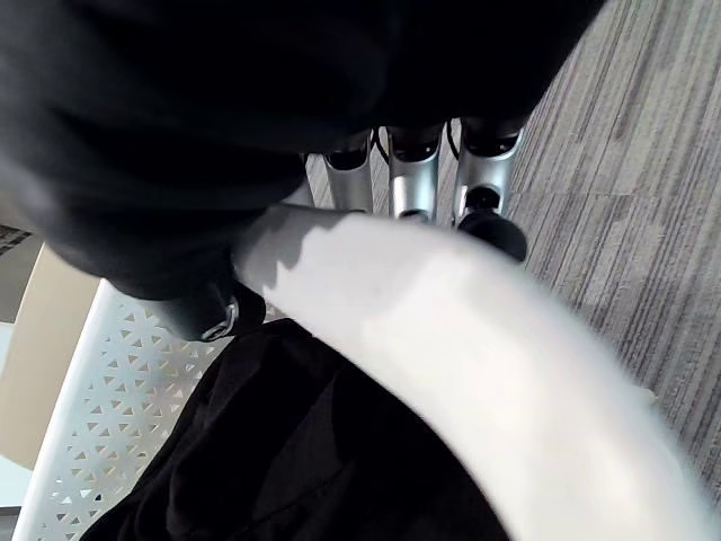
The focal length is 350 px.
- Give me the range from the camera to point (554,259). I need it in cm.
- About 51.6 centimetres
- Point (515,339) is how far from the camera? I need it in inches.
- About 3.0 inches
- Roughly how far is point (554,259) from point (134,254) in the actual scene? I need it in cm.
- About 56.6 centimetres
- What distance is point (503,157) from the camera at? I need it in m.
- About 0.121 metres
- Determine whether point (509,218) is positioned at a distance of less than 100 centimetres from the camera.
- Yes
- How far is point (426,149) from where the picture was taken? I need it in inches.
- About 5.1 inches
